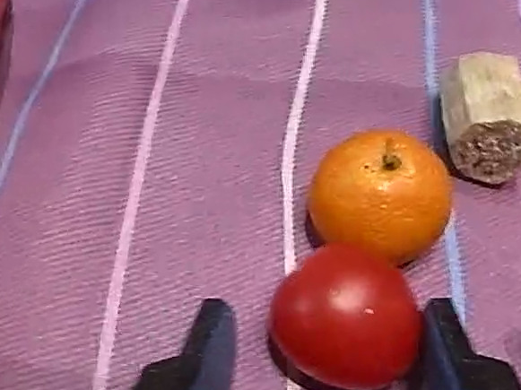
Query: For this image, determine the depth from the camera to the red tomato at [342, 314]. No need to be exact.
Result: 11 cm
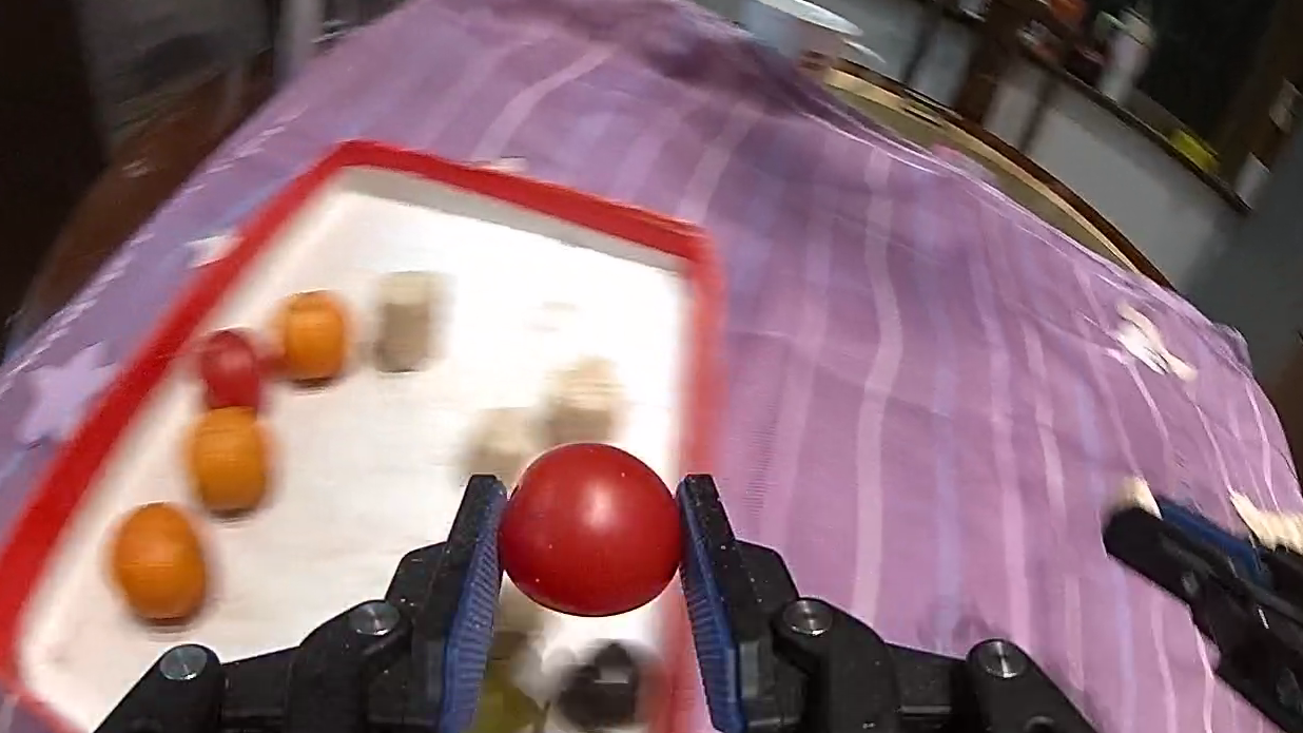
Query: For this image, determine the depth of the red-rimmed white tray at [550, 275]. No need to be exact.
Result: 32 cm
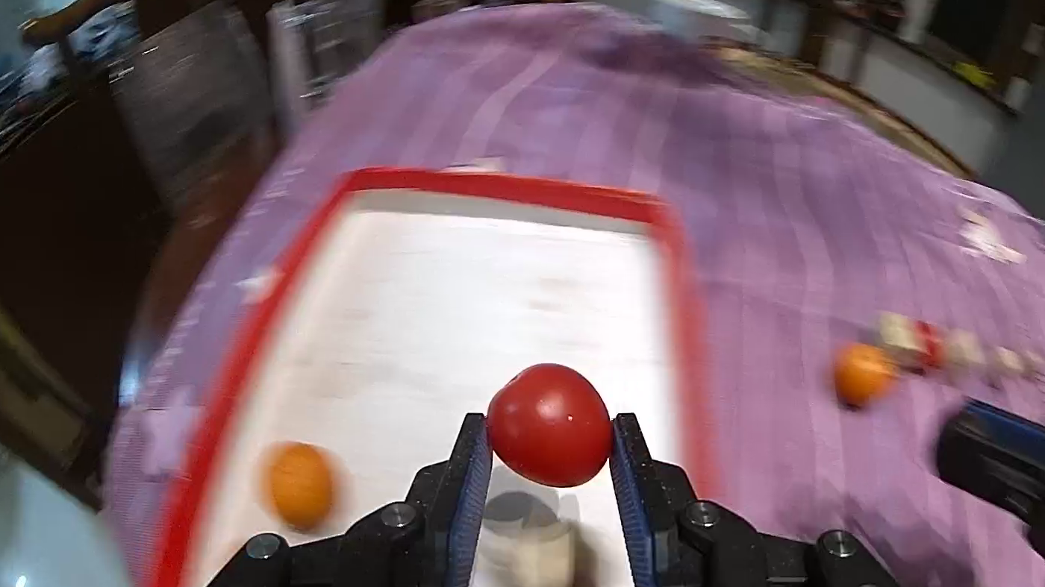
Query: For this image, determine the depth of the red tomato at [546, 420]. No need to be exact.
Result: 11 cm
